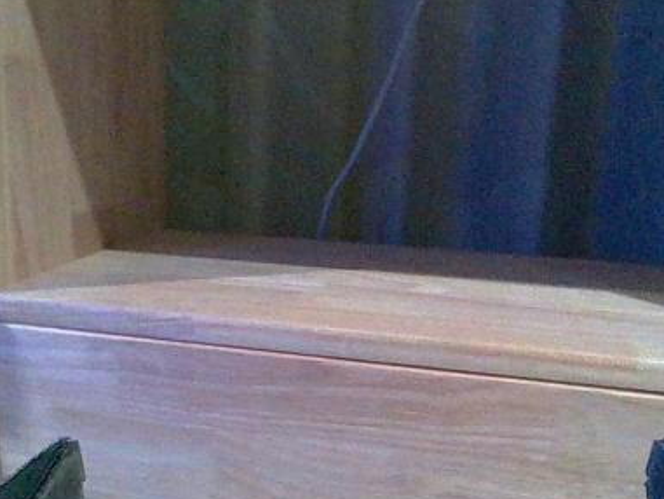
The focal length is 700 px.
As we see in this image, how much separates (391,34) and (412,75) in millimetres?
48

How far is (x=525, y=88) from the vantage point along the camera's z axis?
28.62 inches

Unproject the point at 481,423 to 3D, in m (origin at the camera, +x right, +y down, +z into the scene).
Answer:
(0.085, 0.098, 0.390)

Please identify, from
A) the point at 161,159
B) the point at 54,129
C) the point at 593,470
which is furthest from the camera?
the point at 161,159

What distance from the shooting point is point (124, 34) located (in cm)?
61.3

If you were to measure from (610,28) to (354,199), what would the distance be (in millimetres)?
303

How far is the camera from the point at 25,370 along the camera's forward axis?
1.456ft

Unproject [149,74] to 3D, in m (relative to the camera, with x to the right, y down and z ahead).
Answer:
(-0.174, -0.166, 0.668)

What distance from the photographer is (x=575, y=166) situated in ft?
2.395

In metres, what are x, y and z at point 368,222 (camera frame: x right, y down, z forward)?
(0.040, -0.029, 0.781)

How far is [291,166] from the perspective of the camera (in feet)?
2.591

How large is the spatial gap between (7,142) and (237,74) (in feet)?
1.201

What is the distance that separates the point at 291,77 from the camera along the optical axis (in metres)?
0.774

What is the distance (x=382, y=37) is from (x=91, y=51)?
1.034 feet

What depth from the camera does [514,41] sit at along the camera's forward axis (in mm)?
721

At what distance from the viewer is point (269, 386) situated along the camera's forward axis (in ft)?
1.349

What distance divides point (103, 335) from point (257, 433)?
0.376ft

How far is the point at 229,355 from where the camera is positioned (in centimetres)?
41.3

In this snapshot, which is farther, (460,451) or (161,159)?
(161,159)

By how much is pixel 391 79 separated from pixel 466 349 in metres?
0.433

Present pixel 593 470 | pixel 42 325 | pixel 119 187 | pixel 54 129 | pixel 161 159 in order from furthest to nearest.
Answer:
1. pixel 161 159
2. pixel 119 187
3. pixel 54 129
4. pixel 42 325
5. pixel 593 470

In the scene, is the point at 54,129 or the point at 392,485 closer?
the point at 392,485

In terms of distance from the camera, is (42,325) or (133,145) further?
(133,145)
